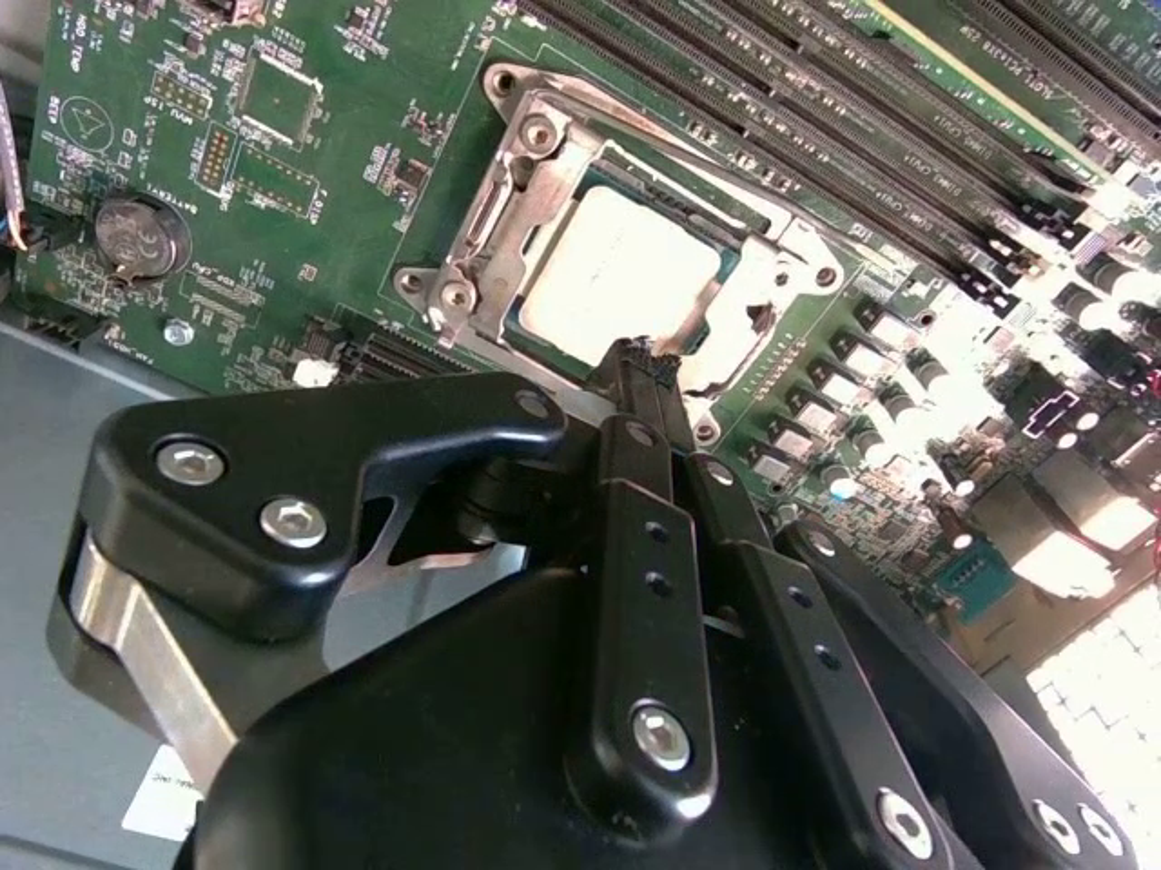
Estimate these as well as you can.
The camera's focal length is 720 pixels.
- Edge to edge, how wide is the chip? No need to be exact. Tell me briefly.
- Approximately 4 cm.
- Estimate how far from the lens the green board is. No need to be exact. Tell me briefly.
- Approximately 17 cm.
